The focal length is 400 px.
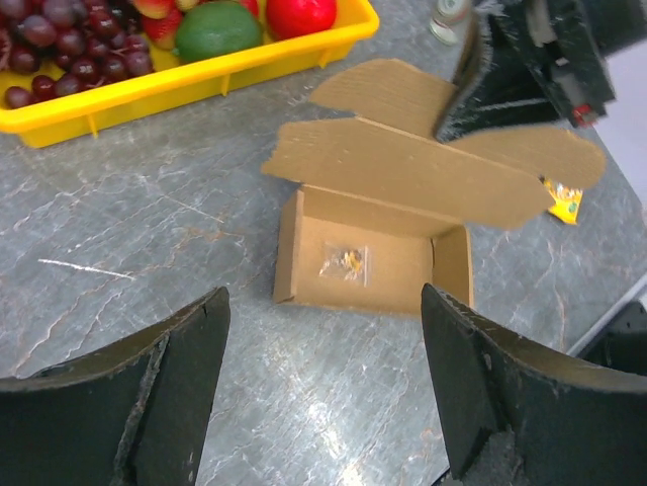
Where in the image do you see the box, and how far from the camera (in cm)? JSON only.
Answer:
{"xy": [374, 267], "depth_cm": 39.9}

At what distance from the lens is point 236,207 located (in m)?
0.373

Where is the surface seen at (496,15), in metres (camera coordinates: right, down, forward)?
(0.069, -0.094, 0.163)

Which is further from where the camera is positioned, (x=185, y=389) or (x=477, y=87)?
(x=477, y=87)

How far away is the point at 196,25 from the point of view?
34.6 cm

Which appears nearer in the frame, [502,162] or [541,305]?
[502,162]

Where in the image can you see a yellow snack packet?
(561,198)

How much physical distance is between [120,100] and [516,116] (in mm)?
283

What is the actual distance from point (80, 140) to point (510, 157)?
0.354 meters

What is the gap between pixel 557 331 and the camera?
479mm

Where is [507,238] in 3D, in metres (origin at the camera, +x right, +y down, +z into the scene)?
(0.222, -0.007, 0.493)

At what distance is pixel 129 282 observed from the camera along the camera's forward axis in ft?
1.053

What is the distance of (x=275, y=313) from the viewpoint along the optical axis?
35.8 centimetres

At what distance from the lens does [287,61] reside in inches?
15.93

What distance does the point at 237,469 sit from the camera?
311 millimetres

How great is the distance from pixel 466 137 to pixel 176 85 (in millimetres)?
235

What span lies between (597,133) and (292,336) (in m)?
0.622

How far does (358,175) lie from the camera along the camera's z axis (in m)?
0.314

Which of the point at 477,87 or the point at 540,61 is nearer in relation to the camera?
the point at 540,61
